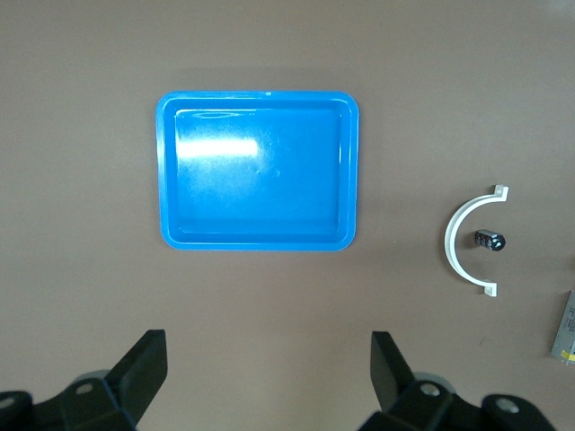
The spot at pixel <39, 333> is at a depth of 648 millimetres.
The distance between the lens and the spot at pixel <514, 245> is 629 millimetres.
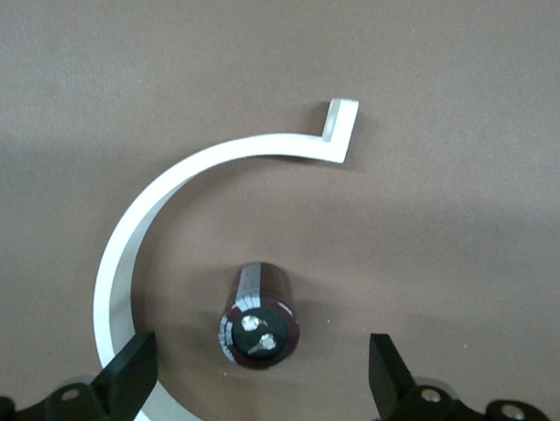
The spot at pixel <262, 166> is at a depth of 174 millimetres.
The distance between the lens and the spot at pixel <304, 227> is 178 millimetres.
